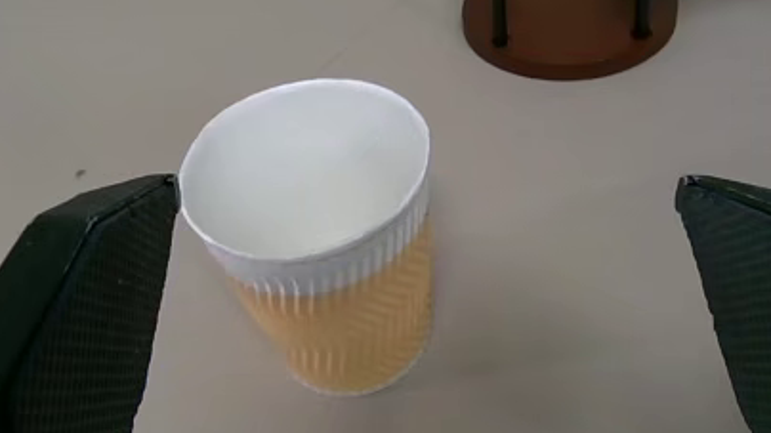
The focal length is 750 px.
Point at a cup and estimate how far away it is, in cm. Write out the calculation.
Location: (302, 182)
Edges: (302, 83), (309, 386)
Size in pixels = sqrt((309 - 302)^2 + (386 - 83)^2) = 303 px
Actual size: about 9.8 cm
Depth = focal length * actual size / size in pixels = 750 * 9.8 / 303 = 24.3 cm
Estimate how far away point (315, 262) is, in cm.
18.4
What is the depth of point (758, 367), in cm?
8.5
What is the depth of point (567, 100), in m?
0.34
